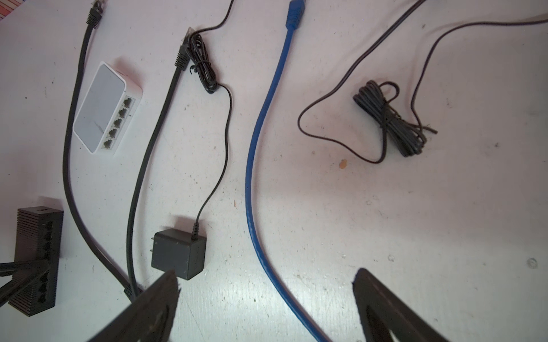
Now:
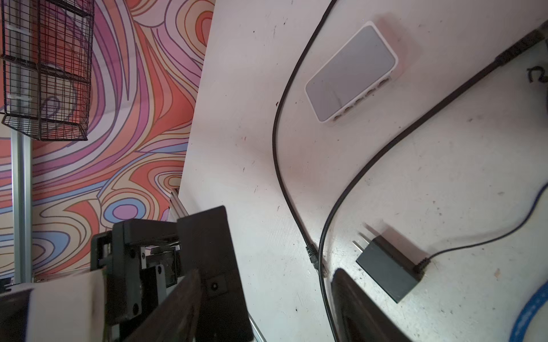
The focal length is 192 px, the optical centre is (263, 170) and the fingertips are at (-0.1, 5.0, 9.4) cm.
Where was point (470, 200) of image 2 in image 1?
[205, 162]
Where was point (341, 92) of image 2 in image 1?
[99, 120]
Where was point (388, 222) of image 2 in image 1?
[174, 212]
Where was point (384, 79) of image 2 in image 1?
[126, 99]
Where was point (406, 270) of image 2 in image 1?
[186, 245]
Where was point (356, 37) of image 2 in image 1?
[97, 75]
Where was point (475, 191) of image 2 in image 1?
[205, 153]
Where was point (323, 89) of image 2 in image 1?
[86, 123]
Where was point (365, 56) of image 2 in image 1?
[105, 86]
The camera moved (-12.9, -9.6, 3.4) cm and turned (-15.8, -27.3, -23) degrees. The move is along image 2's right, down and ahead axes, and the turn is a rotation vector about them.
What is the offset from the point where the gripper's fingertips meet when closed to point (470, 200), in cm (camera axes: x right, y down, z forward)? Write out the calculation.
Match in image 1: (205, 162)
Lens distortion: small
With the camera's turn undone = (205, 162) rotated by (15.8, 27.3, 23) degrees = (315, 104)
Shift in x = 315 - 470 = -155 px
Pixels from centre = 315 - 263 = 52 px
Depth = (focal length * move right - pixels from centre * move ahead) / shift = (192 * (-12.9) - 52 * 3.4) / (-155) = (-2476.8 - 176.8) / (-155) = -2653.6 / (-155) = 17.1 cm
Right of the camera: about 18.5 cm
Down from the camera: about 2.5 cm
From the fingertips = (right, down, depth) - fingertips = (18.5, 2.5, 17.1) - (-0.1, 5.0, 9.4) = (18.6, -2.5, 7.7) cm
If I closed now, would that point be between the fingertips? no
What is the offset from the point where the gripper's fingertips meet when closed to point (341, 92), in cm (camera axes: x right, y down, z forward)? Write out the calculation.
Match in image 1: (99, 120)
Lens distortion: small
With the camera's turn undone = (99, 120) rotated by (15.8, 27.3, 23) degrees = (242, 36)
Shift in x = 242 - 341 = -99 px
Pixels from centre = 242 - 263 = -21 px
Depth = (focal length * move right - pixels from centre * move ahead) / shift = (192 * (-12.9) - (-21) * 3.4) / (-99) = (-2476.8 - (-71.4)) / (-99) = -2405.4 / (-99) = 24.3 cm
Right of the camera: about 9.9 cm
Down from the camera: about -9.3 cm
From the fingertips = (right, down, depth) - fingertips = (9.9, -9.3, 24.3) - (-0.1, 5.0, 9.4) = (10.0, -14.3, 14.9) cm
If I closed now, would that point be between the fingertips? no
